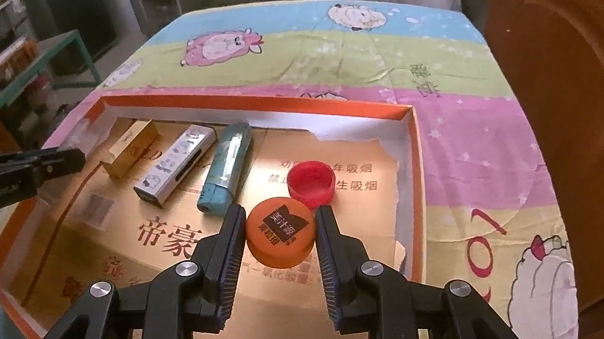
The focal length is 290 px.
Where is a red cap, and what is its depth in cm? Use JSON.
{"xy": [310, 180], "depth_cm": 18.4}
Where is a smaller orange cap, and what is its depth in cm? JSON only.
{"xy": [281, 228], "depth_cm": 11.4}
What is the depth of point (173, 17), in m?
1.840
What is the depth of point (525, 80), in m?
0.517
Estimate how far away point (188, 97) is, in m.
0.239
